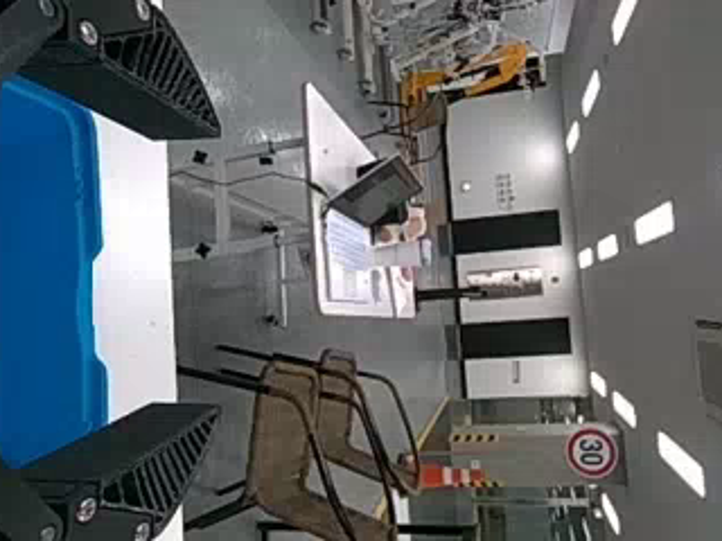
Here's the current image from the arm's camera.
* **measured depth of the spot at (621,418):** 6.88m
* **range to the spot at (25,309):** 0.39m
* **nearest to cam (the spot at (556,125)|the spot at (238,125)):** the spot at (238,125)
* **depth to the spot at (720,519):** 3.81m
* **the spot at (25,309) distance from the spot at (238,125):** 2.12m
